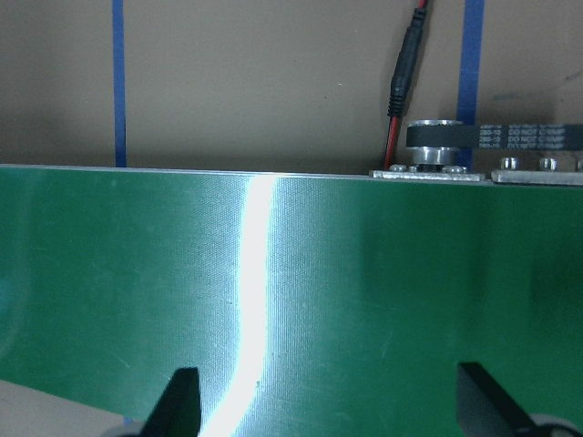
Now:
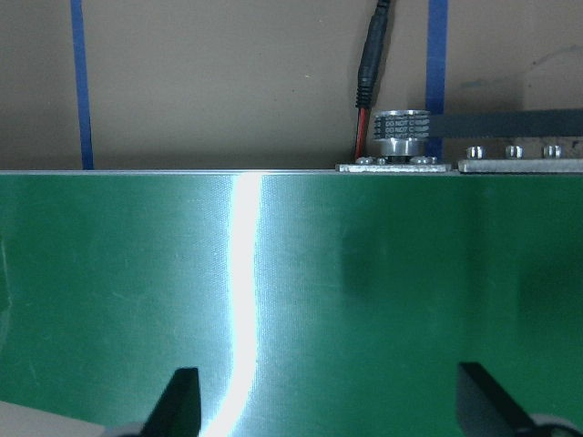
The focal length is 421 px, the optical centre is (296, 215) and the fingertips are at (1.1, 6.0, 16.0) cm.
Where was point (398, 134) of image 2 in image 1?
[431, 143]
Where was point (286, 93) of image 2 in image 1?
[318, 99]
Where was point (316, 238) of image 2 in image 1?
[332, 240]
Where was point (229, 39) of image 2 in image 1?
[265, 46]
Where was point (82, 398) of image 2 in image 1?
[86, 386]
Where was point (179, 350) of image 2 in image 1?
[184, 345]
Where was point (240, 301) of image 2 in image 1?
[249, 299]
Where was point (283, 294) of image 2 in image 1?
[294, 293]
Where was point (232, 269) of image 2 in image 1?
[242, 268]
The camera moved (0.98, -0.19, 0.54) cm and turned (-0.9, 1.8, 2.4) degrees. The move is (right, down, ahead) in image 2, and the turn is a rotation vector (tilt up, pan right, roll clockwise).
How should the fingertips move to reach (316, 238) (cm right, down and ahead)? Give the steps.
Same point in image 1: (332, 240)
Lens distortion: small
Without the rotation = (332, 240) rotated by (0.9, -1.8, -2.4) degrees = (320, 232)
Disparity in y = 232 − 238 = -6 px, too small to triangulate
Depth by eye ≈ 19.6 cm
Right of the camera = (x − centre x) × depth / focal length = (316 − 296) × 19.6 / 421 = 0.9 cm
Down from the camera = (y − centre y) × depth / focal length = (238 − 215) × 19.6 / 421 = 1.1 cm
From the fingertips = (right, down, depth) − fingertips = (0.9, 1.1, 19.6) − (1.1, 6.0, 16.0) = (-0.2, -4.9, 3.6) cm
Would closing now pinch that exact spot? no
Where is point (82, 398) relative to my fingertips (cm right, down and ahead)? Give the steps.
Same point in image 1: (86, 386)
Lens distortion: small
Without the rotation = (86, 386) rotated by (0.9, -1.8, -2.4) degrees = (78, 390)
Disparity in y = 390 − 398 = -8 px, too small to triangulate
Depth by eye ≈ 25.2 cm
Right of the camera = (x − centre x) × depth / focal length = (82 − 296) × 25.2 / 421 = -12.8 cm
Down from the camera = (y − centre y) × depth / focal length = (398 − 215) × 25.2 / 421 = 11.0 cm
From the fingertips = (right, down, depth) − fingertips = (-12.8, 11.0, 25.2) − (1.1, 6.0, 16.0) = (-13.9, 5.0, 9.2) cm
Would closing now pinch that exact spot? no
